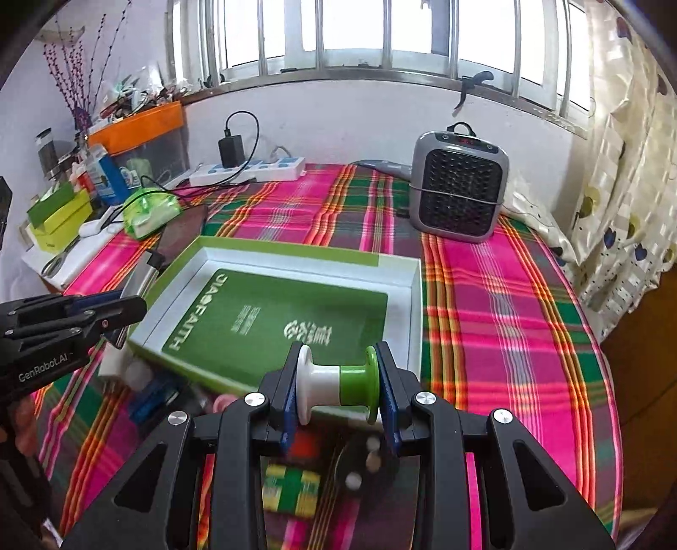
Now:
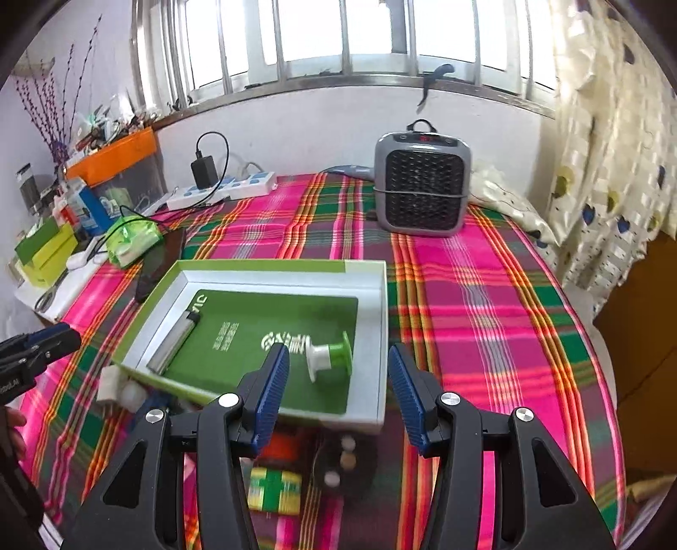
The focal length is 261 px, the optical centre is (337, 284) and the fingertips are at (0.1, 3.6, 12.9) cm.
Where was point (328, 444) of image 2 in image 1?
[352, 444]
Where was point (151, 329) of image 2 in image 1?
[163, 306]
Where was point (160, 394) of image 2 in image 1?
[169, 375]
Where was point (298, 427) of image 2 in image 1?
[321, 425]
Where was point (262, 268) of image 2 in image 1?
[289, 252]
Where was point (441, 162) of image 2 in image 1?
[480, 167]
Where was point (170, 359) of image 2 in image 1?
[183, 339]
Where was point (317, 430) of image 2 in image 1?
[340, 429]
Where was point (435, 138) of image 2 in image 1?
[475, 142]
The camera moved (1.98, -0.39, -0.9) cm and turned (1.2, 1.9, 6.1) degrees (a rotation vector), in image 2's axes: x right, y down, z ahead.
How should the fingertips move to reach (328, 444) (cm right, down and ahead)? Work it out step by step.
Match in image 1: (352, 444)
Lens distortion: too large to triangulate
Depth ≈ 13.9 cm
Right of the camera ≈ -0.5 cm
Down from the camera ≈ 9.9 cm
Offset = (right, down, depth) - fingertips = (-0.5, 9.9, 13.9) - (0.1, 3.6, 12.9) = (-0.6, 6.3, 1.0) cm
Between the fingers? no
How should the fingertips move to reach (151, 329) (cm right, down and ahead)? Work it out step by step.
Match in image 1: (163, 306)
Lens distortion: too large to triangulate
Depth ≈ 22.4 cm
Right of the camera ≈ -19.8 cm
Down from the camera ≈ 4.9 cm
Offset = (right, down, depth) - fingertips = (-19.8, 4.9, 22.4) - (0.1, 3.6, 12.9) = (-19.9, 1.3, 9.5) cm
Between the fingers? no
